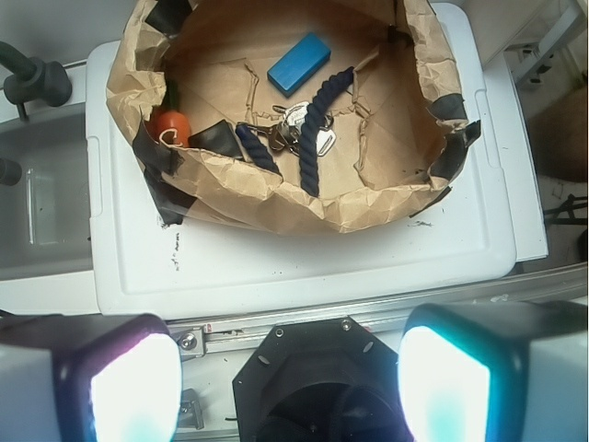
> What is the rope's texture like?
The rope has a twisted, ridged texture.
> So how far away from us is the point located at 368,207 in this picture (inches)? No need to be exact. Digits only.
8
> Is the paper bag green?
No, it's brown.
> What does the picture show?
An open brown paper bag holding a blue block, dark blue rope, metal items and an orange object sits on a white surface, seen from above a gripper.
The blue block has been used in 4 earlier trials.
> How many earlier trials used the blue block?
The blue block was used in 4 earlier trials.
